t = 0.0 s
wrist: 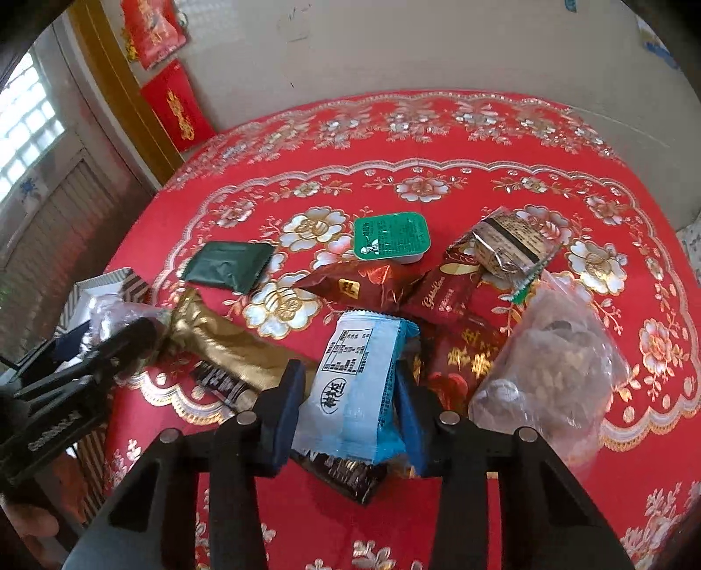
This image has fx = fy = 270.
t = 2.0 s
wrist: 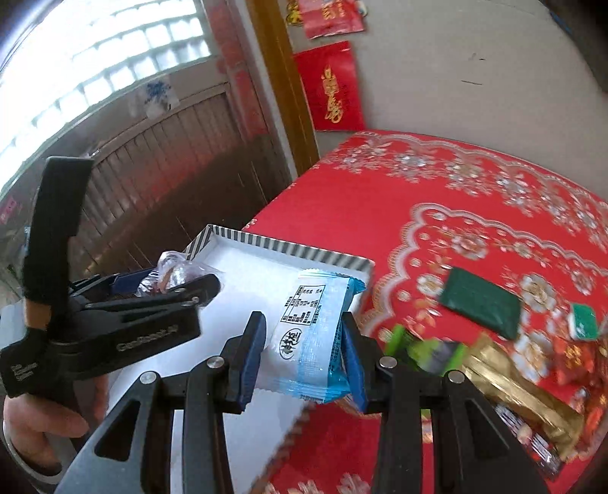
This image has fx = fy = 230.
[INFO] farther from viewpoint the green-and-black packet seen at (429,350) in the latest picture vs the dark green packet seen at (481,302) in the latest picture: dark green packet
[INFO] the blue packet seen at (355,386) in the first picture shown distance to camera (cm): 10.3
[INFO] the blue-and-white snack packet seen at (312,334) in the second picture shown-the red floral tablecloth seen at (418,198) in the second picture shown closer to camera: blue-and-white snack packet
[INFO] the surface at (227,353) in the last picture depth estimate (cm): 8.2
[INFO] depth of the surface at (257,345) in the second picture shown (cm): 9.4
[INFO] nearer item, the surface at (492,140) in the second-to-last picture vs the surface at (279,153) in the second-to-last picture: surface at (492,140) in the second-to-last picture
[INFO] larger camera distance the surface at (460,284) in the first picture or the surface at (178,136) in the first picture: surface at (178,136) in the first picture
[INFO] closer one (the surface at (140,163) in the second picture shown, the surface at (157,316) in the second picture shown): surface at (157,316) in the second picture shown
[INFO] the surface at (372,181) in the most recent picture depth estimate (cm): 35.6
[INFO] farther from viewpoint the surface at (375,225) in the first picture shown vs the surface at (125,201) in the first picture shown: surface at (125,201) in the first picture shown
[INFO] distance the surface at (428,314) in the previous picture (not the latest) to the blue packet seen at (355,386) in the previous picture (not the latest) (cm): 5.5
